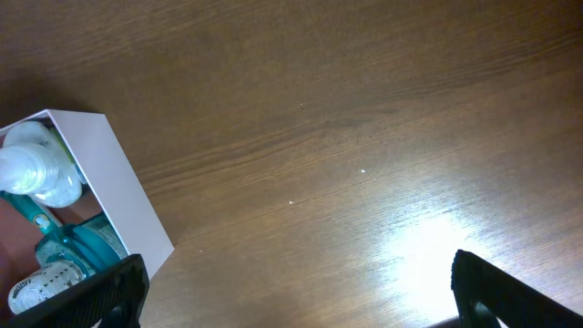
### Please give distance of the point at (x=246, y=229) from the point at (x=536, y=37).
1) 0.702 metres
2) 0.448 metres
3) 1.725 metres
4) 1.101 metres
2

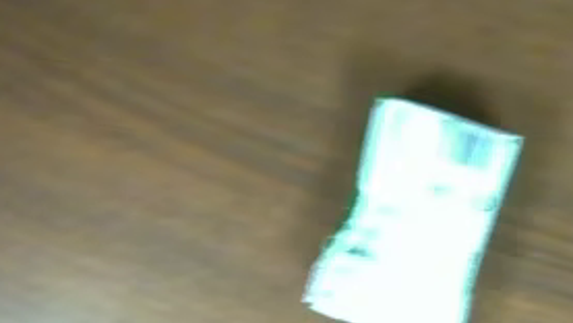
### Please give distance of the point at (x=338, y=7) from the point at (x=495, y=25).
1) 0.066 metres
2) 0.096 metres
1

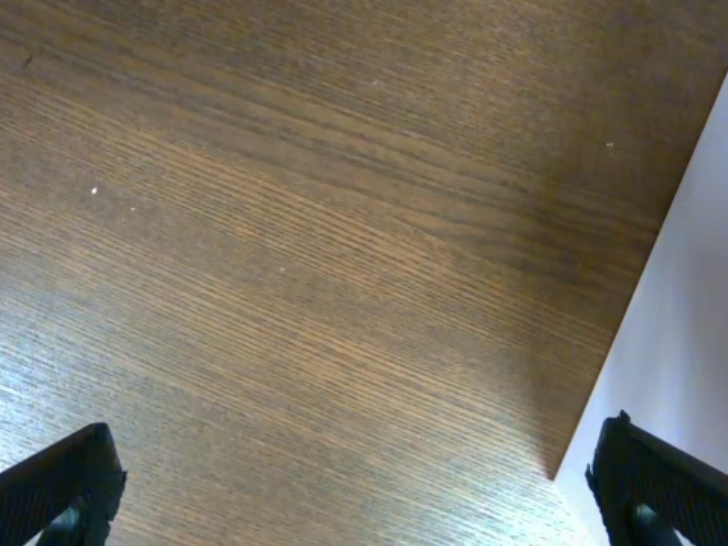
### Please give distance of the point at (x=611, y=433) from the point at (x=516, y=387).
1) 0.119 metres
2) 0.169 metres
1

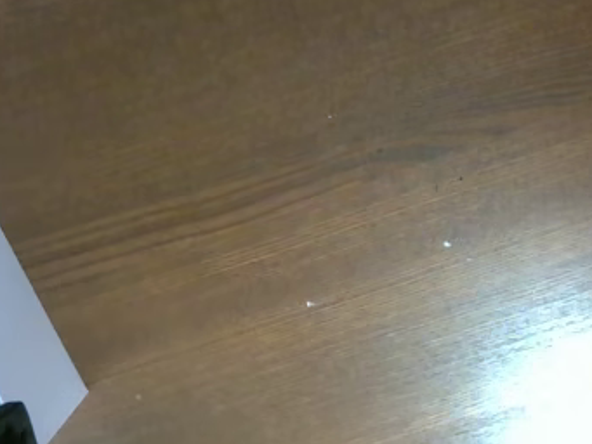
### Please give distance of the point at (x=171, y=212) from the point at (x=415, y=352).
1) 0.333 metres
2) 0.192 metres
2

